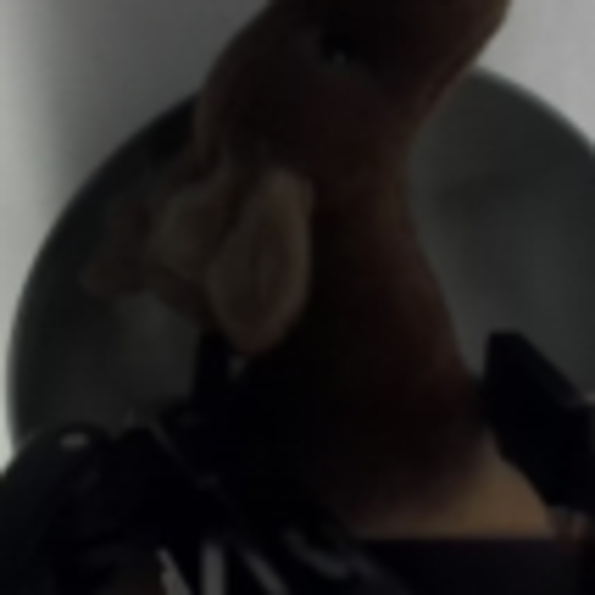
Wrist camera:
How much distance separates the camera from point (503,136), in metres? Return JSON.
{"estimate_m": 0.220}
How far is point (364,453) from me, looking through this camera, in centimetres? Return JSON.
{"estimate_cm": 12.6}
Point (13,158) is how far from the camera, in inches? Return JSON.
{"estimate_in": 8.7}
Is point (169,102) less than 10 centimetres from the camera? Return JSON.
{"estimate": false}
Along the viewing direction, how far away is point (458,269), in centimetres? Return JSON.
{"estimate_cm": 22.4}
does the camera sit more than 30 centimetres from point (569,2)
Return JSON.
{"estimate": false}
